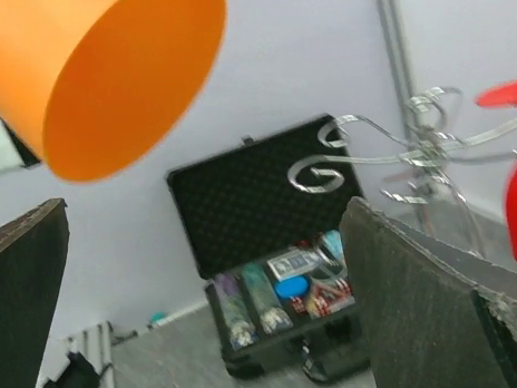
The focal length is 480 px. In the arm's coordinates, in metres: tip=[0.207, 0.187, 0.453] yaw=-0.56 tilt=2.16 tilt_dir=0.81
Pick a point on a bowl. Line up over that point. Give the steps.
Bowl: at (74, 28)
Going straight down, the gripper lands at: (204, 206)
Error right in the image ≈ -0.019 m
Error up in the image ≈ -0.004 m
Image right, in the arm's axes = (cos(yaw), sin(yaw)) = (cos(-0.56), sin(-0.56)) = (0.847, -0.531)
Image up, in the arm's axes = (-sin(yaw), cos(yaw)) = (0.531, 0.847)
Move = error right × image right + error up × image up = -0.019 × (0.847, -0.531) + (-0.004) × (0.531, 0.847) = (-0.018, 0.007) m
New position = tip + move = (0.207, 0.187) + (-0.018, 0.007) = (0.189, 0.194) m
Length of the move = √((-0.018)² + 0.007²) = 0.019 m
Lined up to begin with (within 0.02 m)? 0.019 < 0.02, so yes
